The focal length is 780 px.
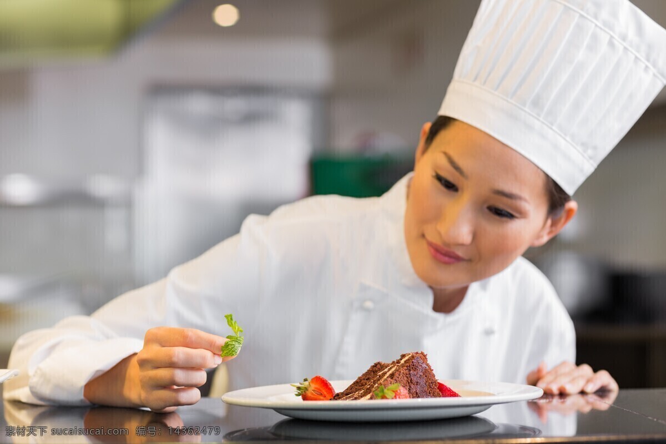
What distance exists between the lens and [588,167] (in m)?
1.14

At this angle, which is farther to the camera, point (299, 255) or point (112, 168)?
point (112, 168)

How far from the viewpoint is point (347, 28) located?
3793mm

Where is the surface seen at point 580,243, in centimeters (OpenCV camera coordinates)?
(114, 10, 359)

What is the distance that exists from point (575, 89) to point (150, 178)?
9.16 ft

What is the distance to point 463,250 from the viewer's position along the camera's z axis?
1.10 meters

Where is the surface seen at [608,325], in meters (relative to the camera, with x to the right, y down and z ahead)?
(1.18, 0.44, 3.34)

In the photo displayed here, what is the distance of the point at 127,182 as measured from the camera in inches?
140

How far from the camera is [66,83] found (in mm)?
3578

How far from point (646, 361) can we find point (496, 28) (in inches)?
91.8

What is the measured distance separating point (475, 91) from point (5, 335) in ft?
8.43

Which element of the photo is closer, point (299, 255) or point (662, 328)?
point (299, 255)

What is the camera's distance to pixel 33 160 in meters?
3.51

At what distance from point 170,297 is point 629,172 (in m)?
2.78

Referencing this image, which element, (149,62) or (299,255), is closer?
(299,255)

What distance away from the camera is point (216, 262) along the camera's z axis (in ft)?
4.15

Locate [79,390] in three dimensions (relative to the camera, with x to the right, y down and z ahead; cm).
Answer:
(-29, 20, 90)

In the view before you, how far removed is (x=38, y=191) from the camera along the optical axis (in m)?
3.46

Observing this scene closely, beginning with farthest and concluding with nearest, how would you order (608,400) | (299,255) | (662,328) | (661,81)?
(662,328), (299,255), (661,81), (608,400)

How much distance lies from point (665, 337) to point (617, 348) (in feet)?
0.61

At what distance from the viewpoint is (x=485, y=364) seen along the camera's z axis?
4.46ft

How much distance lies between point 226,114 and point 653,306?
2.10 metres

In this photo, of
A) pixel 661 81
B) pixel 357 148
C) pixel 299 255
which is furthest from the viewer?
pixel 357 148
